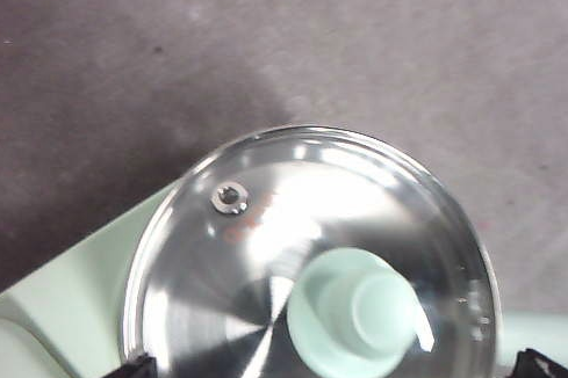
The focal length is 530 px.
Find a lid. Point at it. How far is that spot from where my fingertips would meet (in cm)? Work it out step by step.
Where the fingertips would meet: at (341, 368), depth ≈ 12.3 cm
Lid: at (311, 322), depth ≈ 18.3 cm
Forward = object depth - fingertip depth = 18.3 - 12.3 = 6.0 cm
Right of the fingertips ≈ -1.0 cm
Down from the fingertips ≈ -0.1 cm
Distance = sqrt(forward^2 + right^2 + down^2) = sqrt(6.0^2 + (-1.0)^2 + (-0.1)^2) = 6.1 cm
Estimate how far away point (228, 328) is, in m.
0.193
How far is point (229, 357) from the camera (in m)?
0.192
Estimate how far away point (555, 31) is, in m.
0.499
